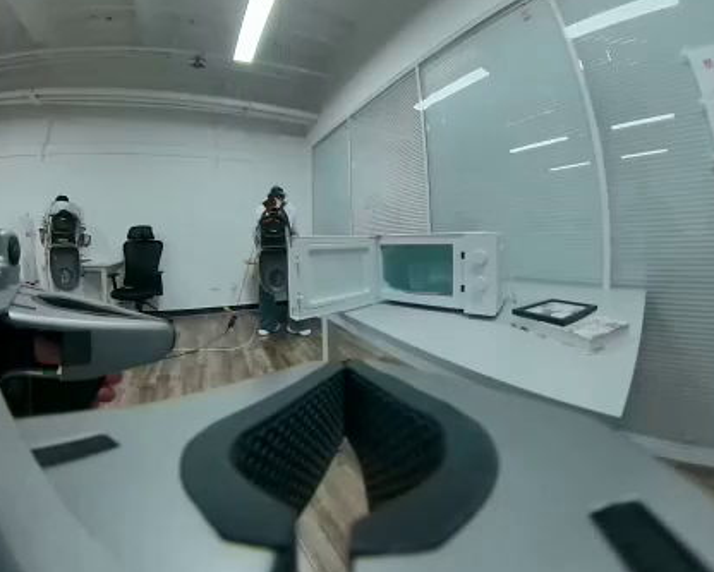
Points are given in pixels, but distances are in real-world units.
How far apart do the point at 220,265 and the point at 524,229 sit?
10.848 feet

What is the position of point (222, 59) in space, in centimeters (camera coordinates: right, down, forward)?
(-161.4, -261.8, 210.6)

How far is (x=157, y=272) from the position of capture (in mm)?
2610

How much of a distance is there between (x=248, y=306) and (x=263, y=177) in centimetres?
180.6

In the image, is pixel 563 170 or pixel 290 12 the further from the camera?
pixel 290 12

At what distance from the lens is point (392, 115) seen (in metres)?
1.919

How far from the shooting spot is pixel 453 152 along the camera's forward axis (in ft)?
4.924

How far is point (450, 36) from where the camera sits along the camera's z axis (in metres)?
1.237

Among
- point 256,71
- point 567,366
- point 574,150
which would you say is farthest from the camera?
point 256,71

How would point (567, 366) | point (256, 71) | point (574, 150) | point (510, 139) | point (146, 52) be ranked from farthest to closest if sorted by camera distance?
point (256, 71) → point (146, 52) → point (510, 139) → point (574, 150) → point (567, 366)

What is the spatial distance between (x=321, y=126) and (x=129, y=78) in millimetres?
2608

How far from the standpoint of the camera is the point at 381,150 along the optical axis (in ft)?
6.914

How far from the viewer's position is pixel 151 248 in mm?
2536

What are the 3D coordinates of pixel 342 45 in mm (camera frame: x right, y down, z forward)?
(-154, -2906, 2329)

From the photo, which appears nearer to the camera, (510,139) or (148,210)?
(510,139)

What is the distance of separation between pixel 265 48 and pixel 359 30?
1320 millimetres

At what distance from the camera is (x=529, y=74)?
961mm

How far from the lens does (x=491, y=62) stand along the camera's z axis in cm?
110.5

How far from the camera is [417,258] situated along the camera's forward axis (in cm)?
90.8

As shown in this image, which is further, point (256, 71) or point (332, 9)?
point (256, 71)

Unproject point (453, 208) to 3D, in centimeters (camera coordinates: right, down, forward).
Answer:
(64.0, -48.8, 158.8)

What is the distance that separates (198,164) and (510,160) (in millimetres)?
3466

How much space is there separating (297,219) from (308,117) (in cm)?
146.2
